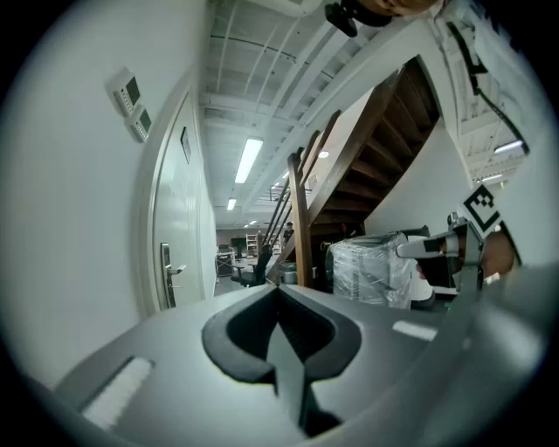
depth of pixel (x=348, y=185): 128.1 cm
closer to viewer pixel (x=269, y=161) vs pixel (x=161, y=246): Pixel (x=161, y=246)
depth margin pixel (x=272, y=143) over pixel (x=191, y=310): 163.8 cm
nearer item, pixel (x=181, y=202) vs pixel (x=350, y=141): Pixel (x=181, y=202)
